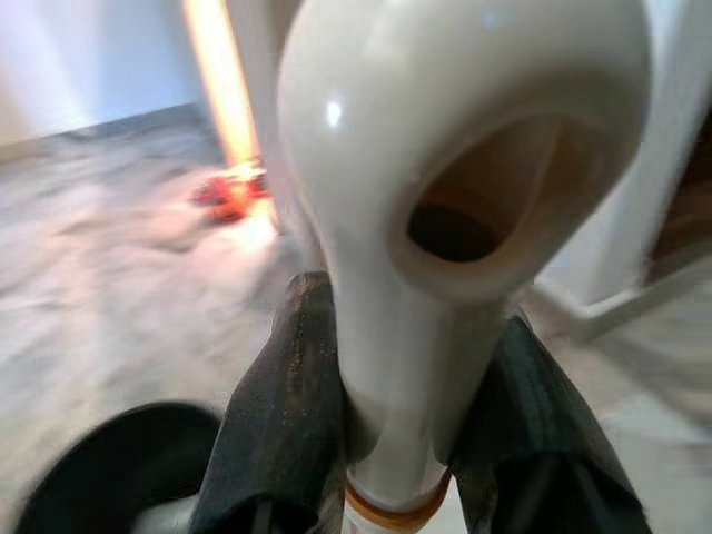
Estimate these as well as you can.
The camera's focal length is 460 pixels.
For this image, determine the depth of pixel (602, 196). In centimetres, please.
7.1 centimetres
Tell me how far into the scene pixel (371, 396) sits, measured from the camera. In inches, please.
2.5 inches
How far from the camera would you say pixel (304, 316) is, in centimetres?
6.9 centimetres
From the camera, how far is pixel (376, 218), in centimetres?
6.2 centimetres
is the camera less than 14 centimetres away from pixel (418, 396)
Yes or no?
yes
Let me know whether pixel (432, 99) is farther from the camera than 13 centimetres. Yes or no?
no
